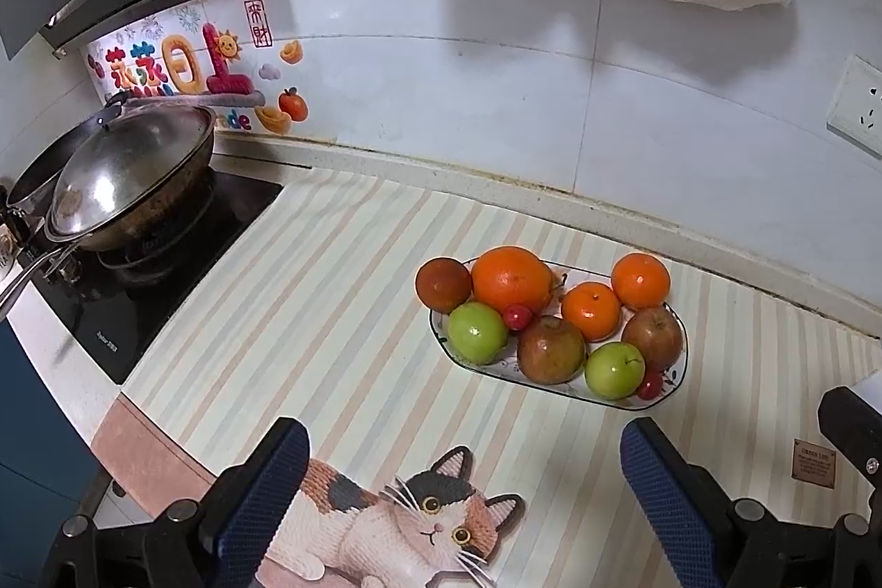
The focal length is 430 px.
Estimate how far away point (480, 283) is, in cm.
41.2
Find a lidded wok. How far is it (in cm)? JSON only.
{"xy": [126, 176], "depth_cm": 40.9}
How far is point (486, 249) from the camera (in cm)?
52.8
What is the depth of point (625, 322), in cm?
43.6
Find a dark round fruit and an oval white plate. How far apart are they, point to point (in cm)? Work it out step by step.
Dark round fruit: at (444, 282), depth ≈ 40.4 cm
Oval white plate: at (679, 378), depth ≈ 37.9 cm
Gap in the image plane ≈ 25.0 cm
Depth gap = 40.4 - 37.9 = 2.5 cm
Straight-line distance = √(gap in the image plane² + depth gap²) = √(25.0² + 2.5²) = 25.1 cm
